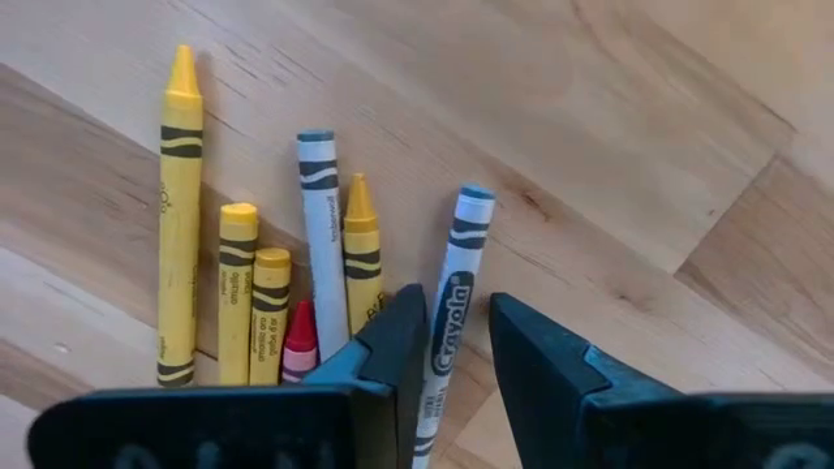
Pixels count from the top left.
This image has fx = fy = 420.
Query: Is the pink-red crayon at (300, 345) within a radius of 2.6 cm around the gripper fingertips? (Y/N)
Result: N
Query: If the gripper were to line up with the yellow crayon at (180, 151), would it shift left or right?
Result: left
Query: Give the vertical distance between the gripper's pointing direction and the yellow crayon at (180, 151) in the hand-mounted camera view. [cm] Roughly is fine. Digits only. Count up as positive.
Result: 4
